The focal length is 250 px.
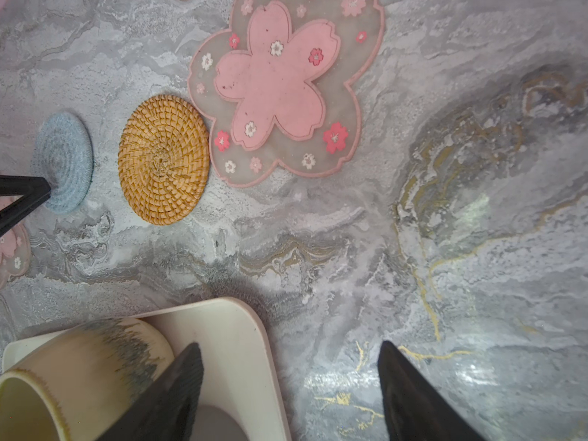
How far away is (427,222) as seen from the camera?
152 millimetres

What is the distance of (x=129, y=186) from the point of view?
0.231 meters

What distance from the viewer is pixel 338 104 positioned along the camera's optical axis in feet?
0.546

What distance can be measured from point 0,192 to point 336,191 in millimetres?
330

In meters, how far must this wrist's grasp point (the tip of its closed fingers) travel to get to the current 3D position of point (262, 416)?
0.135

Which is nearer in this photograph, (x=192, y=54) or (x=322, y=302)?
(x=322, y=302)

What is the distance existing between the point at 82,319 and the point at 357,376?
0.962 ft

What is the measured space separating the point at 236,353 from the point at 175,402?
134 millimetres

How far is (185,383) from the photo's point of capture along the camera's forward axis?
0.263 feet

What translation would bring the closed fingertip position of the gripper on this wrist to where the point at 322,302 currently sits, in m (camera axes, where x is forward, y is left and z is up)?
(0.080, -0.024, -0.005)

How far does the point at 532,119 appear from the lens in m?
0.133

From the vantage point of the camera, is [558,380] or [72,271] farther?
[72,271]

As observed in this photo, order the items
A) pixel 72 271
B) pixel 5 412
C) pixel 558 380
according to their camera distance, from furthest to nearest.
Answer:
pixel 72 271 → pixel 5 412 → pixel 558 380

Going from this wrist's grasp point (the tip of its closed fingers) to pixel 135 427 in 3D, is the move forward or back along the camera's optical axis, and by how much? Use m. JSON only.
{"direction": "back", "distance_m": 0.036}

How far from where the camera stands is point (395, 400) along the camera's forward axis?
0.081 metres

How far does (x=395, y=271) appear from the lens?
159 millimetres

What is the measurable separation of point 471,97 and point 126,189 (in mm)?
278

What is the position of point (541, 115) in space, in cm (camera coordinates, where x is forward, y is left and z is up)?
(13.2, -12.9, 5.2)

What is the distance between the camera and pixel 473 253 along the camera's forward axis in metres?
0.144

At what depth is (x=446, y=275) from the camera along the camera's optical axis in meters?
0.149

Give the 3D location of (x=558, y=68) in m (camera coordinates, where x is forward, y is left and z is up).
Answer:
(0.129, -0.135, 0.073)

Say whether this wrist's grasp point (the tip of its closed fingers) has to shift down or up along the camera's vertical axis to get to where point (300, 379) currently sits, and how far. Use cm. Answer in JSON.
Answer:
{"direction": "down", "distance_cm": 6.0}

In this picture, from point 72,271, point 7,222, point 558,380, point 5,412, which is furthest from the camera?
point 72,271

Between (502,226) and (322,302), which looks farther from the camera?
(322,302)

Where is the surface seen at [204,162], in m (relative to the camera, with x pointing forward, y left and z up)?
(0.200, 0.073, 0.044)

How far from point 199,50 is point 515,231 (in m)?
0.253

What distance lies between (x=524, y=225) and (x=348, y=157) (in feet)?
0.331
